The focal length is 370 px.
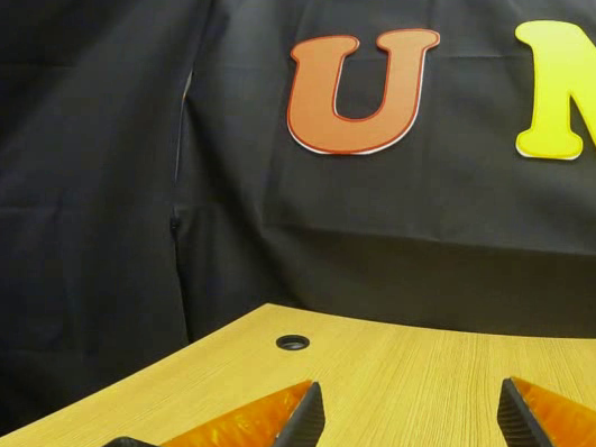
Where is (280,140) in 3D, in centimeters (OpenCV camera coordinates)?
(-4.1, -17.8, 68.0)

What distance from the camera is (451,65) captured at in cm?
52.7

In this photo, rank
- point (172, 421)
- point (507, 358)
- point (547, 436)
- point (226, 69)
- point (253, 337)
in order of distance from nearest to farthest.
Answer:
point (547, 436) < point (172, 421) < point (507, 358) < point (253, 337) < point (226, 69)

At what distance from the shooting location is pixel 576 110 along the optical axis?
414 millimetres

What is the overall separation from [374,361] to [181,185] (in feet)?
1.732

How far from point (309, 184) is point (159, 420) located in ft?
1.612

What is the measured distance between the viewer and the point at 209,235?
0.732 meters

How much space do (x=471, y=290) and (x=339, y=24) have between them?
63.7 centimetres

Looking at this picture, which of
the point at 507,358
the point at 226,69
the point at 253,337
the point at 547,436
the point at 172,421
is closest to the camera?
the point at 547,436

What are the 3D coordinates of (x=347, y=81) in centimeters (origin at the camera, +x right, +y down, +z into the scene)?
(7.5, -30.2, 62.5)

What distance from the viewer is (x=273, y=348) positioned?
470mm

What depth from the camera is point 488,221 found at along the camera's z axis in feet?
1.635

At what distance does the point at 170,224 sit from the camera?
2.342ft

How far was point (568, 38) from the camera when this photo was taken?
15.86 inches

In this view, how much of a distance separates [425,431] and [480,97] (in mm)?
554

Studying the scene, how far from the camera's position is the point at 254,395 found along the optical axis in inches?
13.91

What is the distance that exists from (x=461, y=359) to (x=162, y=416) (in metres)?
0.380

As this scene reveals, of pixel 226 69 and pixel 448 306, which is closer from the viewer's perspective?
pixel 448 306

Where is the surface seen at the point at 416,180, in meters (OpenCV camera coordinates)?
(0.191, -0.082, 0.557)

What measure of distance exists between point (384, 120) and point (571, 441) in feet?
1.969

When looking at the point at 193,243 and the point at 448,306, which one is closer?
the point at 448,306

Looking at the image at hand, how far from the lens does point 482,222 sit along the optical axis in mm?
504
